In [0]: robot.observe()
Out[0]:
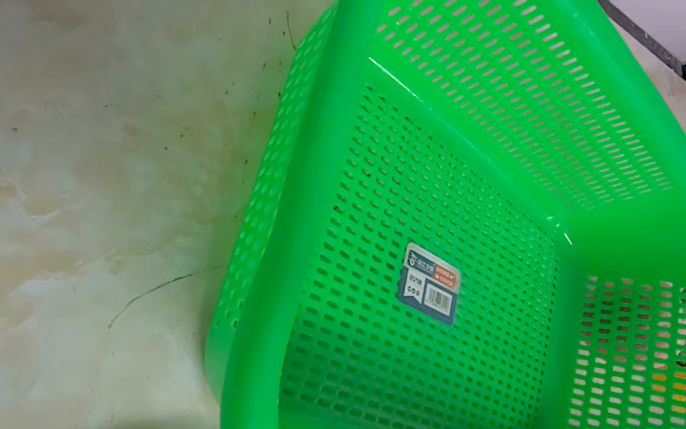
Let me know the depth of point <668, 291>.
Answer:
about 15.0in
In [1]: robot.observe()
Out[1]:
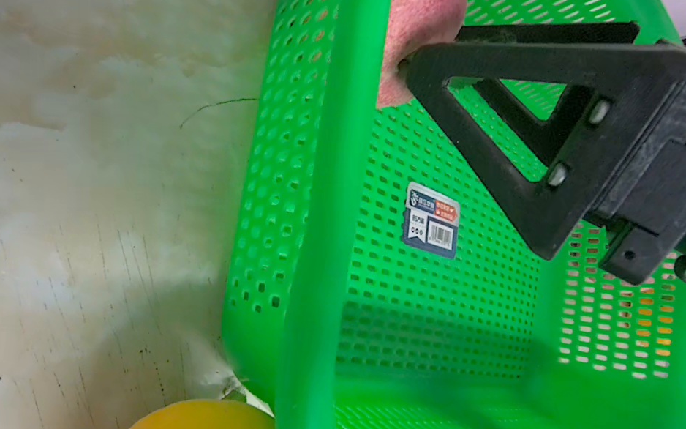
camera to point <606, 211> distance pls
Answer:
about 6.6in
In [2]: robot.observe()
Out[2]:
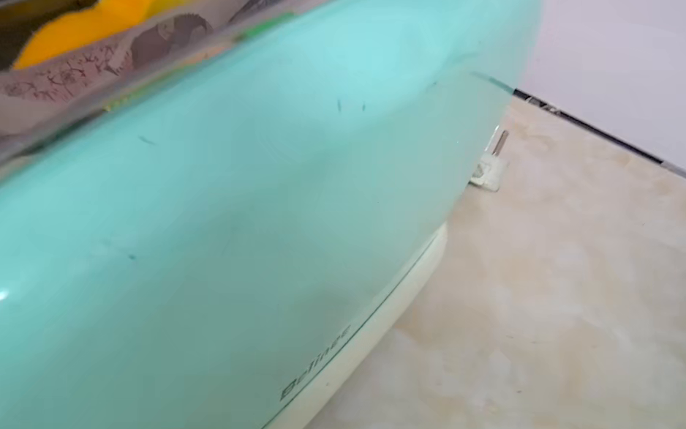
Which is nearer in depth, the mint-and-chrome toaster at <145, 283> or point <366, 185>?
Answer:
the mint-and-chrome toaster at <145, 283>
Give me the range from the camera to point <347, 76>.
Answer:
about 4.4in
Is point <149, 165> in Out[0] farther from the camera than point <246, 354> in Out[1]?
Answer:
yes
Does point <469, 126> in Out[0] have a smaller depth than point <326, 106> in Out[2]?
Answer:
no
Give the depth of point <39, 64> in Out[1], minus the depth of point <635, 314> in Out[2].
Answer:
-7.0in
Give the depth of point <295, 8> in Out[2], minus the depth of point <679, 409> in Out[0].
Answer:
-10.0in
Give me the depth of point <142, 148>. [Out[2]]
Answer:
about 3.2in
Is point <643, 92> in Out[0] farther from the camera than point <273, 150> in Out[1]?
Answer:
yes
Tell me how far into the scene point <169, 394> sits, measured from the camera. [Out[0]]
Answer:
about 7.9in
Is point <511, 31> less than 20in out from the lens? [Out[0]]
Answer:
yes
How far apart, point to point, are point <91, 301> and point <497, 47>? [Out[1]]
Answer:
about 6.4in
